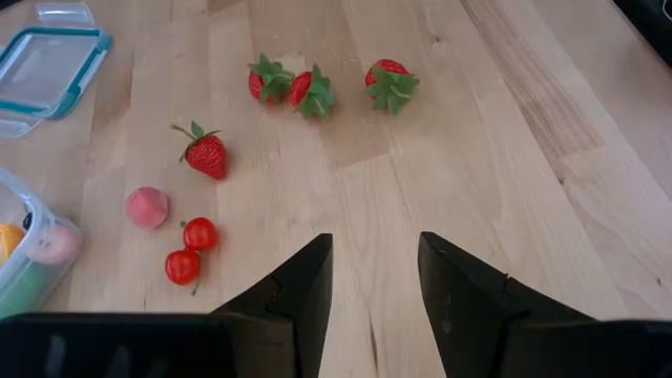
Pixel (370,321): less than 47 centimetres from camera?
yes

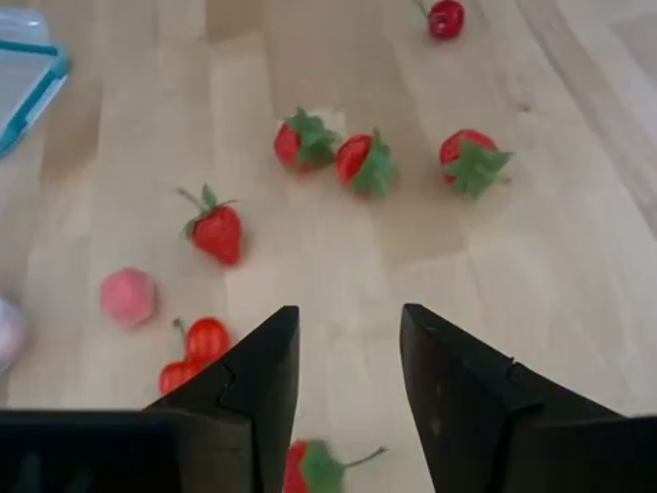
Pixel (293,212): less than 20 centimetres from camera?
no

